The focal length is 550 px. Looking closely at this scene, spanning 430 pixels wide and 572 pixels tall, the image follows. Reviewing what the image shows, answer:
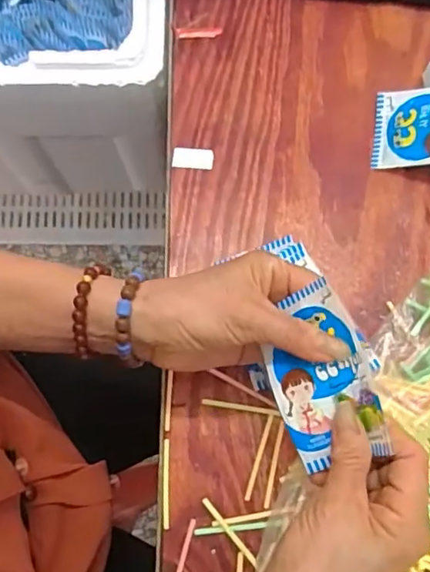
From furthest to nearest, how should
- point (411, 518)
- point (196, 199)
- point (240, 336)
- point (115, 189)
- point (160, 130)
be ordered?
point (115, 189), point (160, 130), point (196, 199), point (240, 336), point (411, 518)

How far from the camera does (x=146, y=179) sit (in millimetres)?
625

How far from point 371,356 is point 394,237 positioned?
0.346 feet

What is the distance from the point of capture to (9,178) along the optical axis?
65.4cm

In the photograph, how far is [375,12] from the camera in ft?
1.63

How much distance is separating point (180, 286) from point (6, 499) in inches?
6.47

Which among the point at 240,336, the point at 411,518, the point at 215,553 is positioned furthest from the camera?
the point at 215,553

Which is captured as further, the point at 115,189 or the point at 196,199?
the point at 115,189

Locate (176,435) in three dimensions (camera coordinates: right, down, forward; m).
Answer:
(-0.027, 0.109, 0.392)

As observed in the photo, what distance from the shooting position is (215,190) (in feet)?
1.49

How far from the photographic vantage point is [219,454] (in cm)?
39.1

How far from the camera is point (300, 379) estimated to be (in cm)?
31.7

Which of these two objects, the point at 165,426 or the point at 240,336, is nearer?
the point at 240,336

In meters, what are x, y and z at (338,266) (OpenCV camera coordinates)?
(0.098, -0.014, 0.428)

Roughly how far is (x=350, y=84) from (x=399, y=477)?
1.101 ft

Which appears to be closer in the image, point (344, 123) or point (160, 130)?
point (344, 123)

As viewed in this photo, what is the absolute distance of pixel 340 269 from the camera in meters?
0.43

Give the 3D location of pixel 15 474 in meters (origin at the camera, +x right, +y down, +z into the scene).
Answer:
(-0.125, 0.120, 0.346)

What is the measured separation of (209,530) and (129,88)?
364 millimetres

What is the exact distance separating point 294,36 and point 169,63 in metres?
0.11

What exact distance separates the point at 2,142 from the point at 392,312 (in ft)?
1.38

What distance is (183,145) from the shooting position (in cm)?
46.5

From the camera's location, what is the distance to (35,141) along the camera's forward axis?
0.57m
